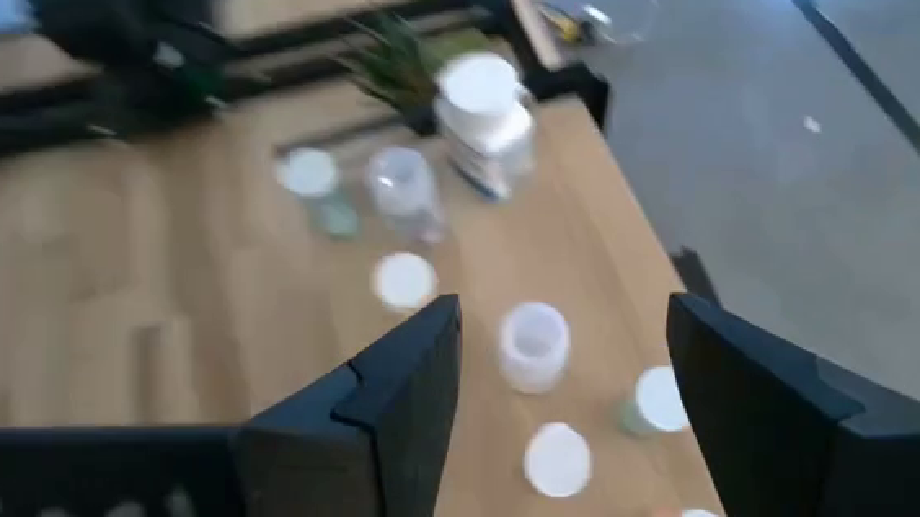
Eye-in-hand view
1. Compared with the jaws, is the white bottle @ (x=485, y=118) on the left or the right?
left
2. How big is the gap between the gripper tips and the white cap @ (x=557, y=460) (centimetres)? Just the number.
13
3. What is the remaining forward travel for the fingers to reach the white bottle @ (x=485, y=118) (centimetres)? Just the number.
18
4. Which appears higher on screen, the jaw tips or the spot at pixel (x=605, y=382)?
the jaw tips
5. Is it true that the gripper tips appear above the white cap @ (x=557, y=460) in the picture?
yes
